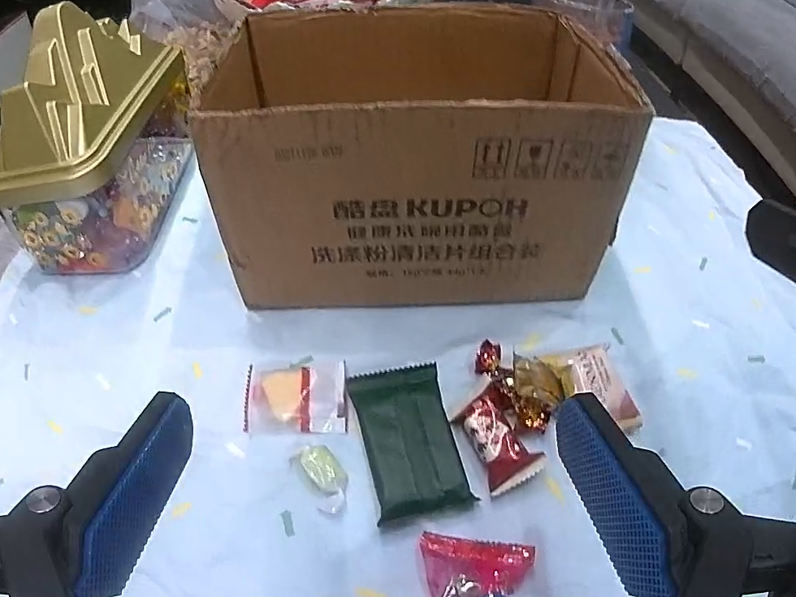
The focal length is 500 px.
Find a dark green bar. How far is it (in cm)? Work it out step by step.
Location: (410, 444)
Opposite edges: (365, 452), (451, 431)
Span in pixels = √((451 - 365)² + (452 - 431)²) = 89 px
Physical span ≈ 4.7 cm
Distance from the camera = focal length × physical span / span in pixels = 500 × 4.7 / 89 = 26.4 cm
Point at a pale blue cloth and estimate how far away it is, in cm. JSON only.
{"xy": [705, 295], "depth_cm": 31.6}
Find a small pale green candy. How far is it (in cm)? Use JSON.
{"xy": [318, 469], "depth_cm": 24.4}
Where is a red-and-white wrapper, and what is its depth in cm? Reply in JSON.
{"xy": [494, 436], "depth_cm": 24.3}
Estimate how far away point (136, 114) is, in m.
0.334
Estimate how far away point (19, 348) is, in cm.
30.6
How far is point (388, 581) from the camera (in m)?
0.209
